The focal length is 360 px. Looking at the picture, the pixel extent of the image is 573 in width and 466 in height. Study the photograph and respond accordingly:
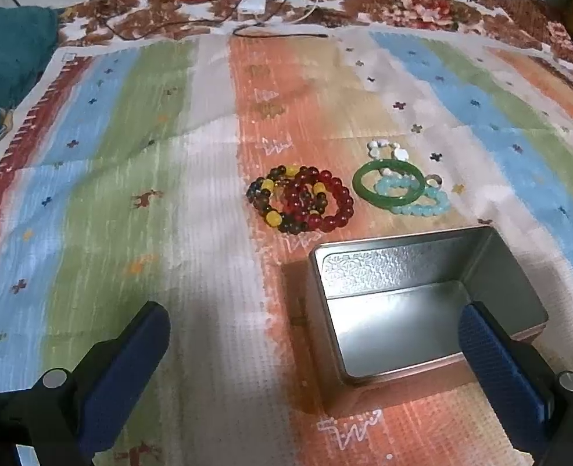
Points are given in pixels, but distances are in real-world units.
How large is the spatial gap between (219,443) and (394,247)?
17.3 centimetres

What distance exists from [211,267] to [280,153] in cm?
16.9

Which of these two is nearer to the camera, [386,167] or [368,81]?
[386,167]

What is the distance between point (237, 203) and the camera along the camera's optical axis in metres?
0.342

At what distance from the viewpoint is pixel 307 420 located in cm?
20.9

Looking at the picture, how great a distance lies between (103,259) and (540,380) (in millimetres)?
317

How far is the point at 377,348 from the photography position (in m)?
0.245

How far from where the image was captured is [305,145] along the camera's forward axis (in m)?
0.409

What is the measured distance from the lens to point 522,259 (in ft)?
0.951

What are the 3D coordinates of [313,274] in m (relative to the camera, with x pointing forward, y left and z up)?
(0.213, -0.016, -0.025)

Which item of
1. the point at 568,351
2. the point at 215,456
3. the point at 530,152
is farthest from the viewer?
the point at 530,152

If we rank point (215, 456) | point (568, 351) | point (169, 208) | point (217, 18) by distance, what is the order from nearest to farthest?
point (215, 456)
point (568, 351)
point (169, 208)
point (217, 18)

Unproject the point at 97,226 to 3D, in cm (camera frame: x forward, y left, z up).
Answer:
(31.4, 18.4, 0.4)

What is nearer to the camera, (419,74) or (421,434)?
(421,434)

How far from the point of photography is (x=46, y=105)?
0.483 metres

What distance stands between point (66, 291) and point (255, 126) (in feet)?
0.937

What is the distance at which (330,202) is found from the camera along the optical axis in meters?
0.348

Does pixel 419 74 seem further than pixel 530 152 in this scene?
Yes

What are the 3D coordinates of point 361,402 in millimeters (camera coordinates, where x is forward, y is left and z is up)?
(188, -42, -99)

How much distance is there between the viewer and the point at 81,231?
309 mm

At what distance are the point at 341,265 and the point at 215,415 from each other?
13.0 centimetres

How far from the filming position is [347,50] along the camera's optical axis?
24.47 inches

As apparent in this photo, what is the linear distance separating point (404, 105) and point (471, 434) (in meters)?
0.435
